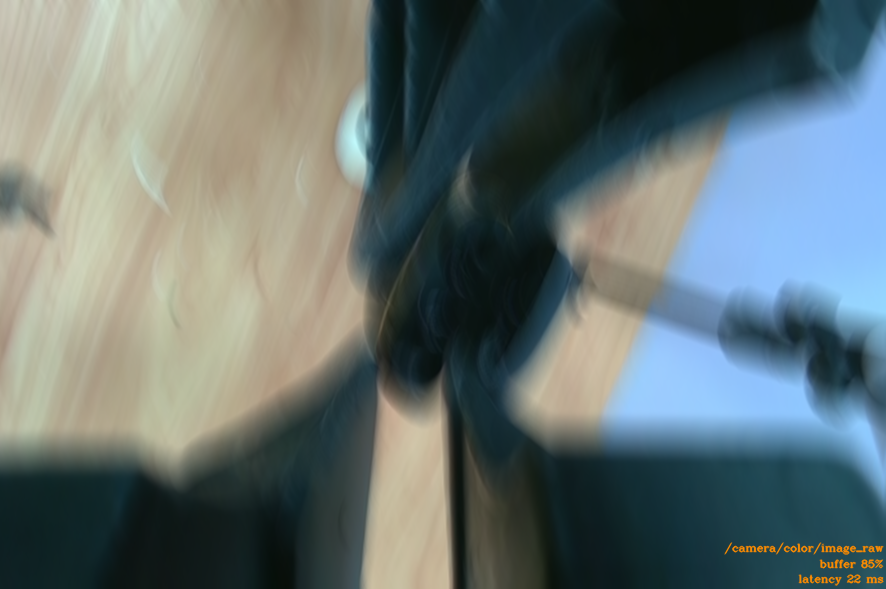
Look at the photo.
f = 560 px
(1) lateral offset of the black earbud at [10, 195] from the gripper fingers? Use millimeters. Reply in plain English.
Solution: Seen from the wrist camera, the black earbud at [10, 195] is offset from the fingertips by 253 millimetres to the left.
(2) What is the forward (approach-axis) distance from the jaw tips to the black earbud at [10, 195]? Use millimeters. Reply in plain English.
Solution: The black earbud at [10, 195] lies ahead of the gripper tips, along the gripper axis, by 178 millimetres.
